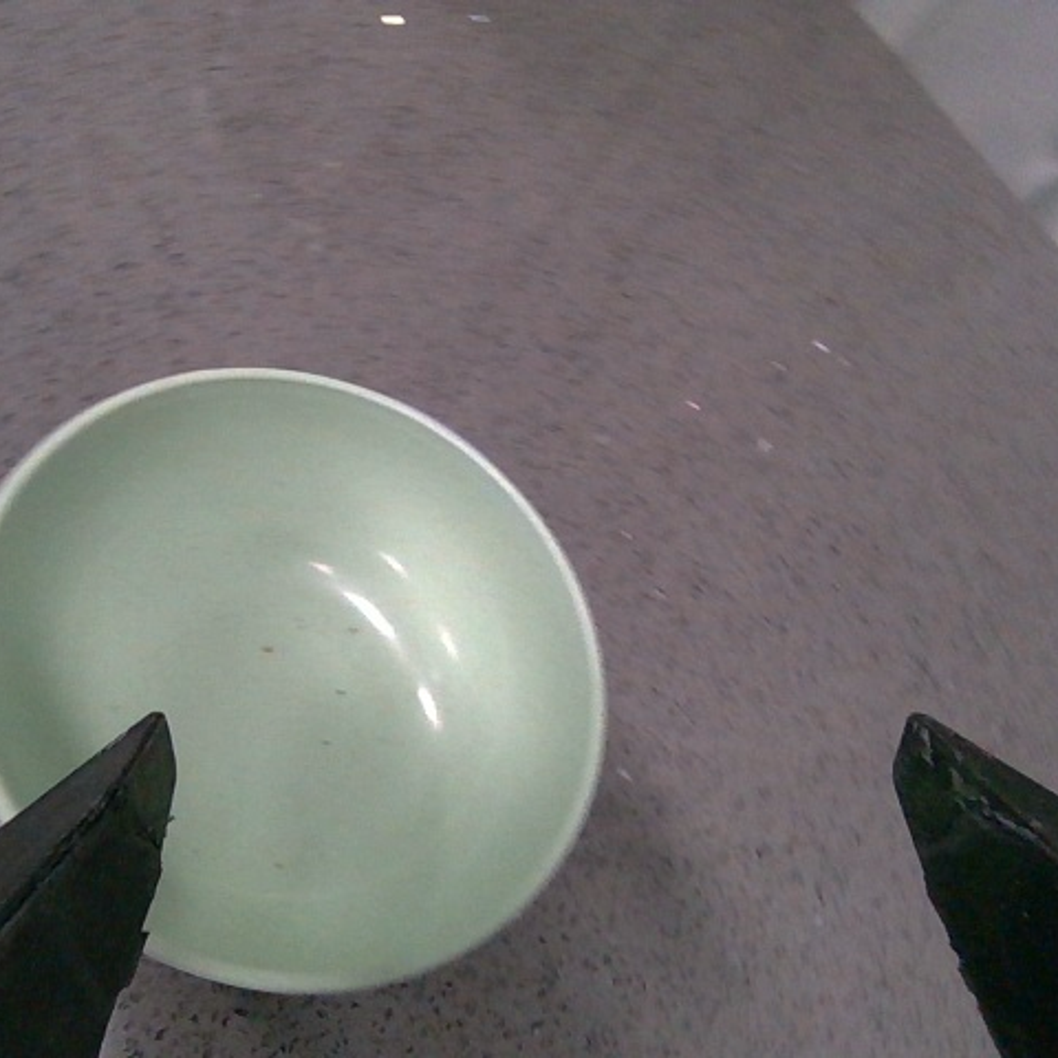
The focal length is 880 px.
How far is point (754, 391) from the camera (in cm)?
34.1
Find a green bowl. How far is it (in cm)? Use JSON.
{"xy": [276, 560], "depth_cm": 23.9}
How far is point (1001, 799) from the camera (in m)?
0.08
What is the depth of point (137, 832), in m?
0.09
